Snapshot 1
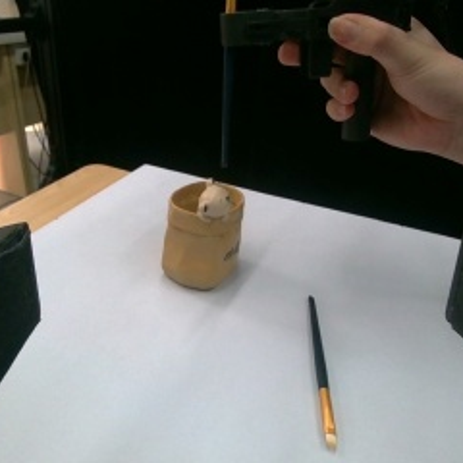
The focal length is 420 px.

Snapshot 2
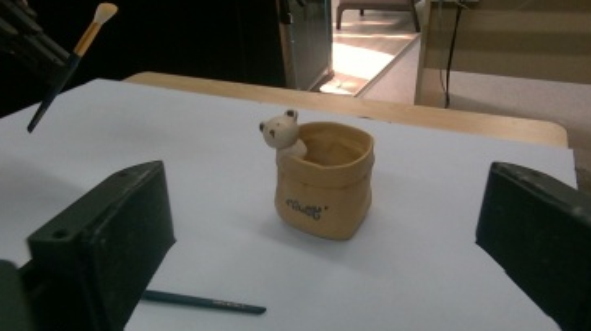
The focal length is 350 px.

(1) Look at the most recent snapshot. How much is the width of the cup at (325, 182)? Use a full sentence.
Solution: Side to side, the width of the cup at (325, 182) is about 2.8 inches.
